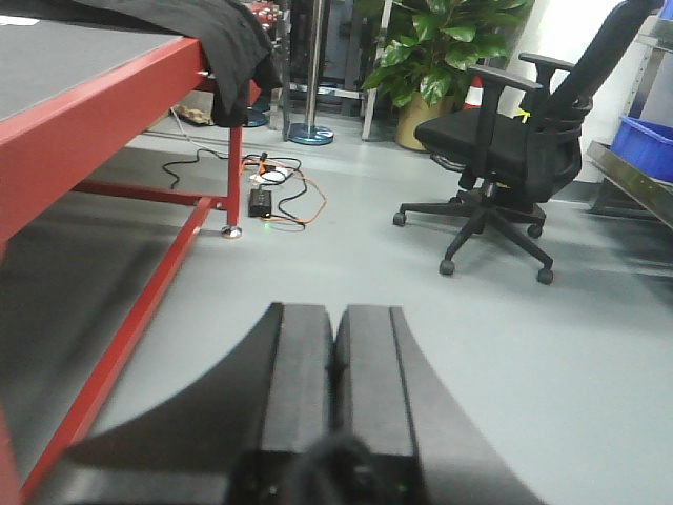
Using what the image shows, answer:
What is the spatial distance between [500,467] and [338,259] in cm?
177.4

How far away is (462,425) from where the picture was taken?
0.081m

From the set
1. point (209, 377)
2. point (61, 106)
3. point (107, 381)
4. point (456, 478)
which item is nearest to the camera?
point (456, 478)

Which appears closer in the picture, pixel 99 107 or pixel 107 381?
pixel 99 107

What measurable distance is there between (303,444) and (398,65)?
2.788m

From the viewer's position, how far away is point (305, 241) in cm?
192.9

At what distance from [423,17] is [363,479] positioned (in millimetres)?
2707

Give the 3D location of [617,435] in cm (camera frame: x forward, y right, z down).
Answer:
(129.8, 72.8, 51.4)

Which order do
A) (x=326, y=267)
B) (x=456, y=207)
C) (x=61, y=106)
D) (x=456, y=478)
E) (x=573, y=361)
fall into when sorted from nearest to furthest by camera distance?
(x=456, y=478), (x=61, y=106), (x=573, y=361), (x=326, y=267), (x=456, y=207)

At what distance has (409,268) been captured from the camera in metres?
1.851

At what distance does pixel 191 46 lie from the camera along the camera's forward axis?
1118mm

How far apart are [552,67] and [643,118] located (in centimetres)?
71.1

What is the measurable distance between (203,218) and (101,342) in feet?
1.784

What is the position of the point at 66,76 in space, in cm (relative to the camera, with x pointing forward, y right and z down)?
(78.1, -38.7, -22.9)

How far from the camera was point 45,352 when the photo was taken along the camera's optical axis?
51.64 inches

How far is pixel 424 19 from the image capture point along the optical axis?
251.8 cm

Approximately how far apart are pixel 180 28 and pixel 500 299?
50.73 inches

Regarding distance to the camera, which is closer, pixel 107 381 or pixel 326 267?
pixel 107 381

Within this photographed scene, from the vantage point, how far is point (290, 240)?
192.5 centimetres

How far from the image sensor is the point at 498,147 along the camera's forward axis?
176.5 cm

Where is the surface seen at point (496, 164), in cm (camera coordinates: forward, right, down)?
(174.9, 57.6, -21.6)

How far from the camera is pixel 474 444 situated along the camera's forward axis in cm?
7.7

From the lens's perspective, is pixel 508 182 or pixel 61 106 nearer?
pixel 61 106
